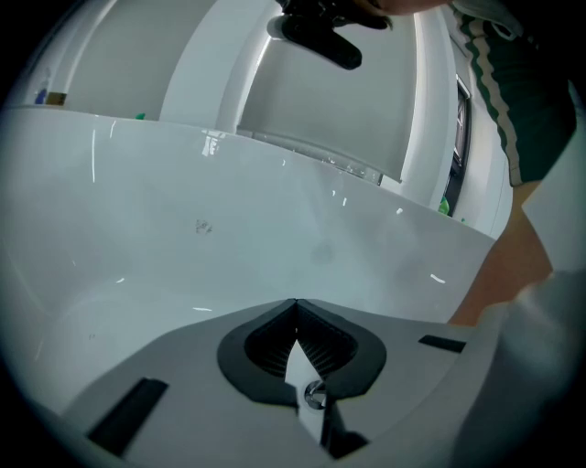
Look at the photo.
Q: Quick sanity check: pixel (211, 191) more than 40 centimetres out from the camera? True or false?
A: False.
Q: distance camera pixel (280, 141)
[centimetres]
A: Approx. 43.5 centimetres.
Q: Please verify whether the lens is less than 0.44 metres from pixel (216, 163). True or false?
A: True.
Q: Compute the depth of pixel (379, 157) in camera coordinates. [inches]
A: Approx. 19.2 inches.
